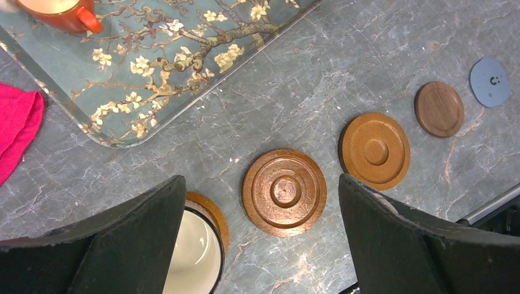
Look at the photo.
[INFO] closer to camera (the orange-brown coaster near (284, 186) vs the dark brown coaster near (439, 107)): the orange-brown coaster
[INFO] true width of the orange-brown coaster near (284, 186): 108 mm
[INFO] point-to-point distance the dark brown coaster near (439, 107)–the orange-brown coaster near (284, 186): 280 mm
